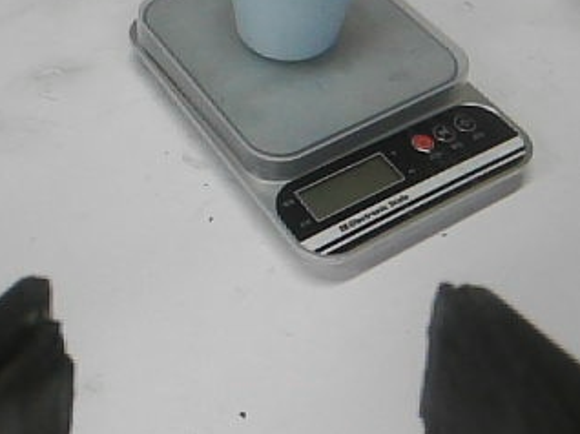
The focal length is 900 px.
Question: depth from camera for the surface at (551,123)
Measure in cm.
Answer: 51.2 cm

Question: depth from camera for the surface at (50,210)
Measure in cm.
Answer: 44.5 cm

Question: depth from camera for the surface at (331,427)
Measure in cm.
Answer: 38.8 cm

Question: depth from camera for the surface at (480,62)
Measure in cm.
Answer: 54.0 cm

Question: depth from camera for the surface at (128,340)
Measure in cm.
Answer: 40.5 cm

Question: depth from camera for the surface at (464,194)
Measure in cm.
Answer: 45.1 cm

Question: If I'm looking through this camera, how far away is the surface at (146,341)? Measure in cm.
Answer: 40.5 cm

